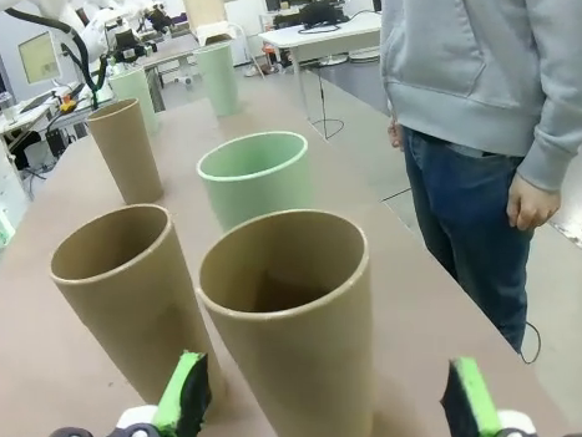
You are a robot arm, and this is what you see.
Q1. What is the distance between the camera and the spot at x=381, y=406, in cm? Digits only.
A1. 31.2

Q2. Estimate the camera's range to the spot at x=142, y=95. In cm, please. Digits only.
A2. 98.3

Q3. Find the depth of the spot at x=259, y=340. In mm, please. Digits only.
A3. 195

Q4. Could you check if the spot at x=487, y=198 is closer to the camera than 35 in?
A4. yes

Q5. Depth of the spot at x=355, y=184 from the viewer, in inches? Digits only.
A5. 24.4

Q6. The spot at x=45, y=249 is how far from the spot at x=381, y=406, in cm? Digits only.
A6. 57.6

